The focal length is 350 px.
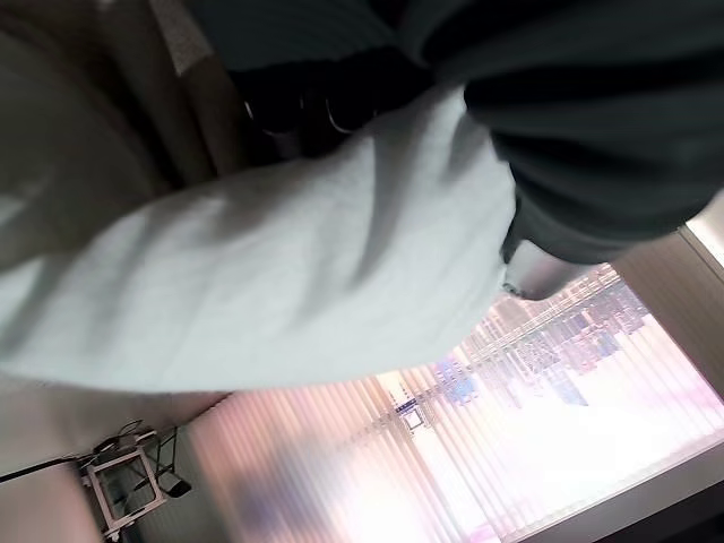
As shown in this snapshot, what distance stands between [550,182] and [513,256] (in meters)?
0.040

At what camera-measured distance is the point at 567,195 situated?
3.10 inches

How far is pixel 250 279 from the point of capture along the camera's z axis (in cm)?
8.4

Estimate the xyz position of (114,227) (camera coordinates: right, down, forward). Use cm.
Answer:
(-5.9, -1.5, 8.3)

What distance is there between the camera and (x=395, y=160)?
0.088 m

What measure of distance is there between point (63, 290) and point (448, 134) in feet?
0.308

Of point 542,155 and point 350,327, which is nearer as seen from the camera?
point 542,155

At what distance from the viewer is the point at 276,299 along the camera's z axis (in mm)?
89

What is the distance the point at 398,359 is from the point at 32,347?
0.325ft

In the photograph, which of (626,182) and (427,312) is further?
(427,312)

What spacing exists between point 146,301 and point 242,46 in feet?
0.245

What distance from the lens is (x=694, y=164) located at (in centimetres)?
6.1

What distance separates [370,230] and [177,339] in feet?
0.177

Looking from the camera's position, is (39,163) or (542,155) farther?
(39,163)

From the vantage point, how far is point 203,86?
12.4 cm

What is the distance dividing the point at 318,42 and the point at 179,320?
8.3 centimetres

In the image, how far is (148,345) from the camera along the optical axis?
3.30 inches

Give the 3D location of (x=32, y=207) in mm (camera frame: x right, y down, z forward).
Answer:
(-106, -26, 111)

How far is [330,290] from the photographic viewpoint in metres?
0.092

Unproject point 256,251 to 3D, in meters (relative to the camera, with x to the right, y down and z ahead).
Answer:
(-0.026, -0.009, 0.082)

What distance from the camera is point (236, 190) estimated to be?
0.290 ft
